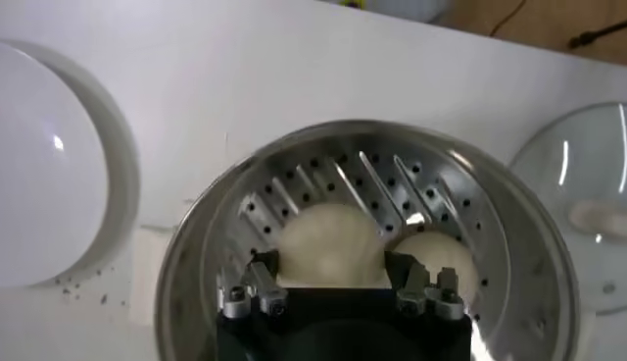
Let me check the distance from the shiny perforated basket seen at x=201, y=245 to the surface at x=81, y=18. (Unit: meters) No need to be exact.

About 0.35 meters.

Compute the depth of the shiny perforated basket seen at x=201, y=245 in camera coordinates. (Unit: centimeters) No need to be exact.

Roughly 27 centimeters.

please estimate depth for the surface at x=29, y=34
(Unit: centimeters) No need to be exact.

Close to 40 centimeters.

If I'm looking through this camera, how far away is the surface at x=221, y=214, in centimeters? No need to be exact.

28 centimeters.

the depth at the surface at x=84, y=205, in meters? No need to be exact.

The surface at x=84, y=205 sits about 0.43 meters away.

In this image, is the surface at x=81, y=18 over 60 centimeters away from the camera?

nope

